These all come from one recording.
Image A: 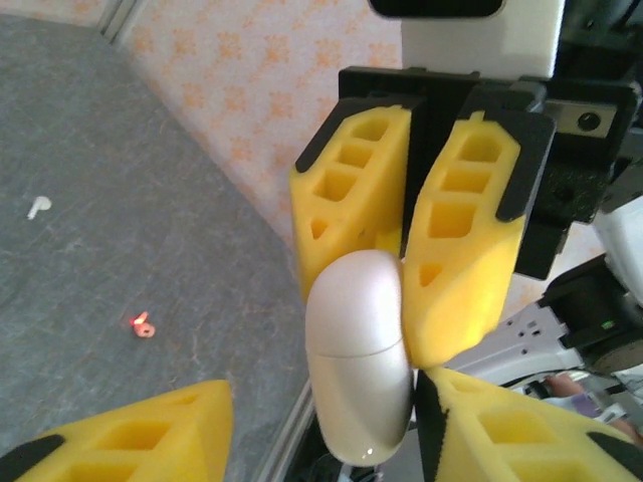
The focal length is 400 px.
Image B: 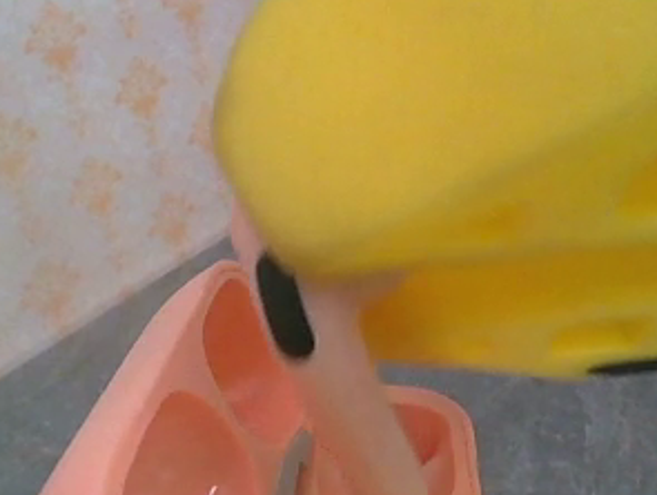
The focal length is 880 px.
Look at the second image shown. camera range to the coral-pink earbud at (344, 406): 72 millimetres
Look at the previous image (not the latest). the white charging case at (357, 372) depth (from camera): 80 millimetres
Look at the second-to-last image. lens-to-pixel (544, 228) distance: 138 millimetres
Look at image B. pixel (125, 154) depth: 770 millimetres
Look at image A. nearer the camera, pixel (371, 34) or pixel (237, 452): Pixel (237, 452)
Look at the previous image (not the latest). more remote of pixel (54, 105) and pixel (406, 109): Pixel (54, 105)
